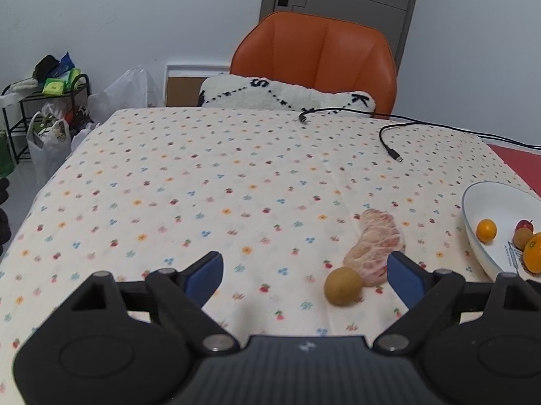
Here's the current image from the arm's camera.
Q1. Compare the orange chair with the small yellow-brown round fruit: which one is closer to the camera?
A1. small yellow-brown round fruit

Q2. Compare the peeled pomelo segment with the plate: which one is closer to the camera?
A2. peeled pomelo segment

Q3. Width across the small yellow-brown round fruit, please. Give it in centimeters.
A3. 2.8

